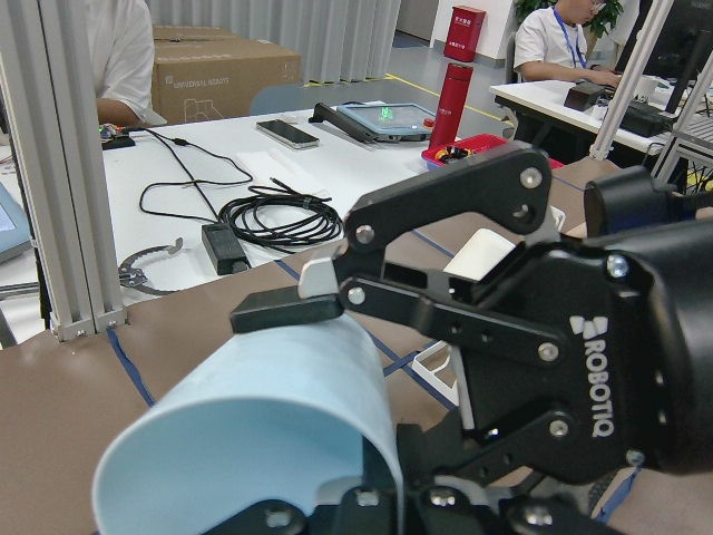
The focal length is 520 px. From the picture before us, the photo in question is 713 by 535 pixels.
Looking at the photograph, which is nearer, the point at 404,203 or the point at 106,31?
the point at 404,203

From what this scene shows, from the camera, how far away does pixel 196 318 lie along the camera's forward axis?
592 millimetres

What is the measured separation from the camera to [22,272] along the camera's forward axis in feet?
2.362

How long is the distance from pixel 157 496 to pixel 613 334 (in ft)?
0.449

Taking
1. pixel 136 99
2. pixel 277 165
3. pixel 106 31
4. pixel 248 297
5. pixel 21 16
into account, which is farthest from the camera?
pixel 136 99

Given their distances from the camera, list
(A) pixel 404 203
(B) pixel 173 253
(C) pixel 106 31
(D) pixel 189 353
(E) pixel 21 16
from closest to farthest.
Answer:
1. (A) pixel 404 203
2. (E) pixel 21 16
3. (D) pixel 189 353
4. (B) pixel 173 253
5. (C) pixel 106 31

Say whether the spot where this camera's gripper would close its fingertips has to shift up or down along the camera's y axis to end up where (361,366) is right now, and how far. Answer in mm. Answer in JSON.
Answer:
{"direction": "up", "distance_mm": 28}

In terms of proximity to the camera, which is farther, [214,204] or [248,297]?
[214,204]

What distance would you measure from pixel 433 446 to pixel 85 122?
40.0 cm

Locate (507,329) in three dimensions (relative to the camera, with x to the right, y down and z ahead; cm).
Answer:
(4.3, 1.7, 14.9)

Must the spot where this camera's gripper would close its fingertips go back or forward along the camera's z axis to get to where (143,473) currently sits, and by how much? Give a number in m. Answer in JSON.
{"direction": "back", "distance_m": 0.021}

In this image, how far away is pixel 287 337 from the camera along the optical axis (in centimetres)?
15.6

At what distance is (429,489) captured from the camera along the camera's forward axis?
0.118 m

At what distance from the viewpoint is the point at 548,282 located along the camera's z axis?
150 mm

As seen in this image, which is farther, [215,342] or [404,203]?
[215,342]

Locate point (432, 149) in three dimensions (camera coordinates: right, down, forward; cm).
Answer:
(18.1, -29.4, 126.9)

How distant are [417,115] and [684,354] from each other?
1453 mm

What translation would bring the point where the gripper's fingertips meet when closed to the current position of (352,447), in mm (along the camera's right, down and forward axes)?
(-15, 4, 18)

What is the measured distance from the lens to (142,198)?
3.094ft

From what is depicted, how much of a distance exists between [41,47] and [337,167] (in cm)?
83.3

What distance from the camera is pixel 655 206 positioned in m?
0.202

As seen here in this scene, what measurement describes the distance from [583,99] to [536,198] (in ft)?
6.812

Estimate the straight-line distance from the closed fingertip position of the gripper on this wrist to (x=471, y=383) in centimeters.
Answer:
3.1

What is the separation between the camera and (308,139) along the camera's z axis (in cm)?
127.3

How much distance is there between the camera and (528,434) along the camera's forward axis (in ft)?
0.515

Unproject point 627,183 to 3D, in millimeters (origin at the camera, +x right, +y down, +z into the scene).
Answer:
(108, -35, 207)

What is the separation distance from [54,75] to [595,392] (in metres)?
0.429
